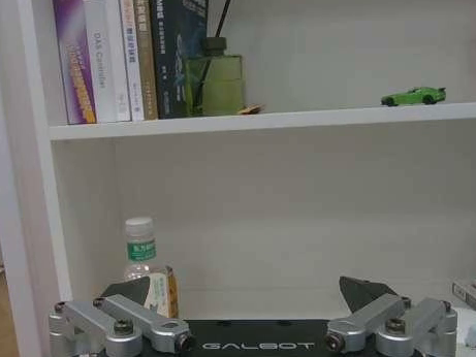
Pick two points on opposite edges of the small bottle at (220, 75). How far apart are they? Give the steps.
Physical span ≈ 8.8 cm
Edges: (186, 78), (242, 74)
Span in the image = √((242 − 186)² + (78 − 74)²) = 56 px
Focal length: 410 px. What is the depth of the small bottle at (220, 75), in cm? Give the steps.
Depth = focal length × physical span ÷ span in the image = 410 × 8.8 ÷ 56 = 64.4 cm
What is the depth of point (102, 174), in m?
0.72
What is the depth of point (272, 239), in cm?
79.2
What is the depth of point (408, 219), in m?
0.77
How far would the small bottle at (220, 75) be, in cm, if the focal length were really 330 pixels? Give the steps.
Depth = focal length × physical span ÷ span in the image = 330 × 8.8 ÷ 56 = 51.9 cm
